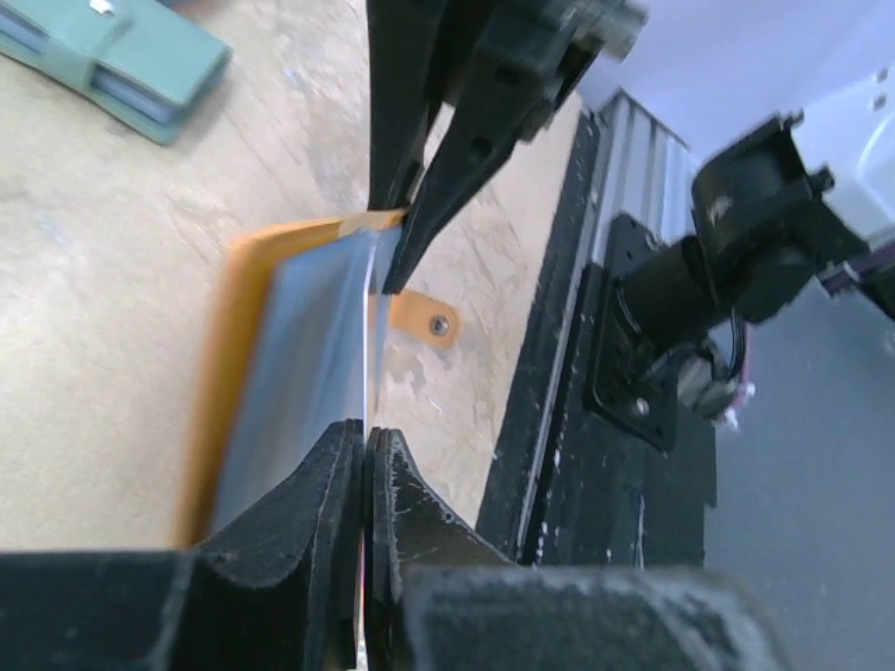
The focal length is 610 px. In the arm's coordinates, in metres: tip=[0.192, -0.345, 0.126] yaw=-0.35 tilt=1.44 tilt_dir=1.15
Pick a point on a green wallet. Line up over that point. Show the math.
Green wallet: at (98, 48)
Where the gripper would land: (244, 546)
Gap right in the image ≈ -0.108 m
Gap up in the image ≈ 0.203 m
Image right, in the arm's axes = (cos(yaw), sin(yaw)) = (cos(-0.35), sin(-0.35)) = (0.939, -0.343)
Image up, in the arm's axes = (-sin(yaw), cos(yaw)) = (0.343, 0.939)
Move = gap right × image right + gap up × image up = -0.108 × (0.939, -0.343) + 0.203 × (0.343, 0.939) = (-0.032, 0.228) m
New position = tip + move = (0.192, -0.345) + (-0.032, 0.228) = (0.160, -0.117) m
Length of the move = √((-0.032)² + 0.228²) = 0.230 m
Already lined up (within 0.02 m)? 0.230 ≥ 0.02, so no
